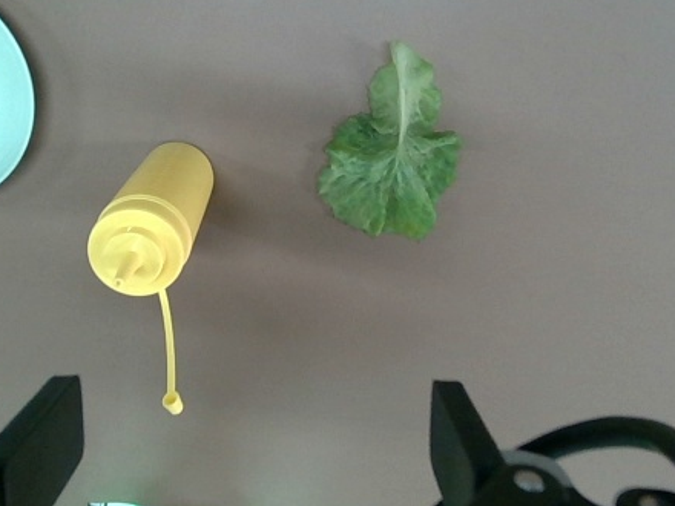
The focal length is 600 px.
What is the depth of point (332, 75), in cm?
50.5
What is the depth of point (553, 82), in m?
0.50
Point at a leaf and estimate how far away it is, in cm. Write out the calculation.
Location: (387, 174)
Edges: (356, 227), (436, 89)
Span in pixels = √((436 − 356)² + (227 − 89)²) = 160 px
Real span ≈ 14.0 cm
Depth = focal length × real span / span in pixels = 600 × 14.0 / 160 = 52.5 cm
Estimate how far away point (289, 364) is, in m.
0.59
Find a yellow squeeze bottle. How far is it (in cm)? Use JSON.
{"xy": [141, 236], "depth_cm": 36.5}
